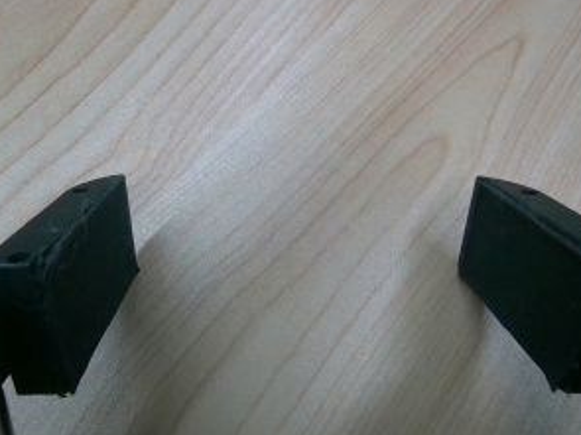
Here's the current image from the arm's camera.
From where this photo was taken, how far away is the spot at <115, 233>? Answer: 83 millimeters
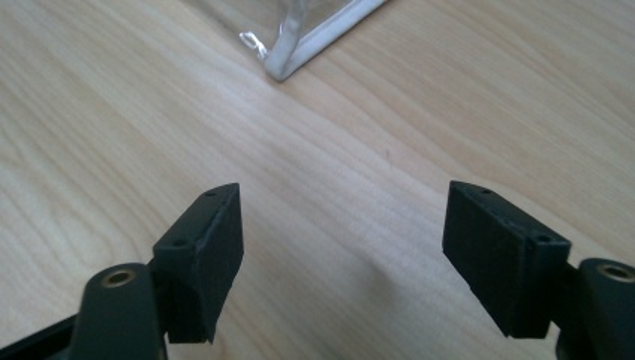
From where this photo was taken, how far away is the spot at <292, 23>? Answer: 139 millimeters
